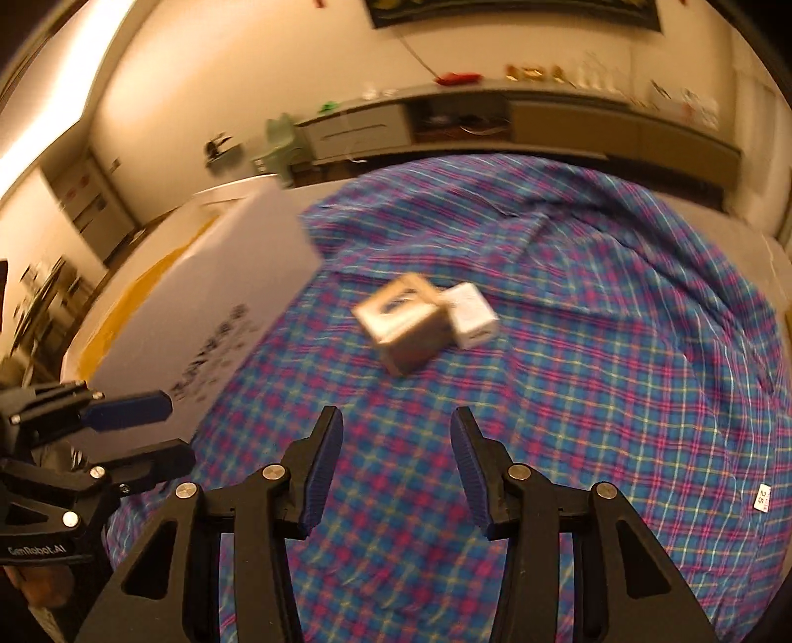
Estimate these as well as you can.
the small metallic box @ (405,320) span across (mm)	50
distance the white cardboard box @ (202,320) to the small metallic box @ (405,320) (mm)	168
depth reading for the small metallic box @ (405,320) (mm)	189
